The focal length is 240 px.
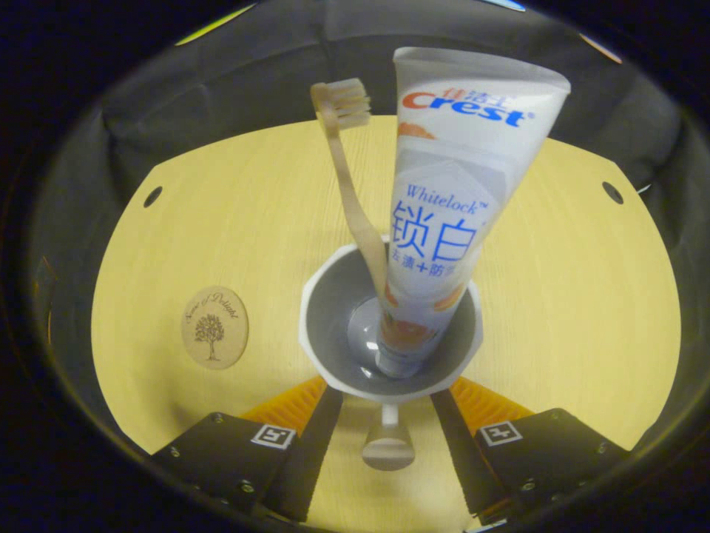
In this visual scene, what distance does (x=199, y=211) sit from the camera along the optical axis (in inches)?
10.20

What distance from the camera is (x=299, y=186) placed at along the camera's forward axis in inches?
9.96

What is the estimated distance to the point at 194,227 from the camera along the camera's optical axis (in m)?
0.247

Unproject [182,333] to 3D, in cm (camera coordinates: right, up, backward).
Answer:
(-17.0, -6.6, -18.2)

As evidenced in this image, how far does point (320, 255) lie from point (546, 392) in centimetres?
23.3

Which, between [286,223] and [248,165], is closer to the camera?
[286,223]

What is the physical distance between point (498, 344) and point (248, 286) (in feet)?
0.697

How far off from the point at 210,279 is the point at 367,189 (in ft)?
0.621

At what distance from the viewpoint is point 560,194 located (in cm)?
21.6

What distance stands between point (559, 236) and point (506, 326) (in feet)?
0.437

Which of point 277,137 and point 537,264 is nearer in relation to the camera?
point 537,264

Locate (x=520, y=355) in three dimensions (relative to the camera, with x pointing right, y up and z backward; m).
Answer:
(0.126, -0.075, -0.143)

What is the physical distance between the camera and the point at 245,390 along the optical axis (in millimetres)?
155

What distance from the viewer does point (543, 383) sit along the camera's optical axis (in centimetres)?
12.8

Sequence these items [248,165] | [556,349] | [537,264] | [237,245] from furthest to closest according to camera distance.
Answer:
[248,165], [237,245], [537,264], [556,349]

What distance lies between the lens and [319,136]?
12.36 inches

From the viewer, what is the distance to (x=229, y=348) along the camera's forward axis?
17.0 cm

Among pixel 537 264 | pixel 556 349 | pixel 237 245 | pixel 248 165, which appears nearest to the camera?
pixel 556 349

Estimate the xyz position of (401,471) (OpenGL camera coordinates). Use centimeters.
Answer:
(2.8, -16.8, -11.2)

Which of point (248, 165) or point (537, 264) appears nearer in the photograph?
point (537, 264)

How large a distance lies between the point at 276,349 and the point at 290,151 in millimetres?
284

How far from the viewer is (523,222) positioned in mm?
198

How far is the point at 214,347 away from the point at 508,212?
31.2 cm
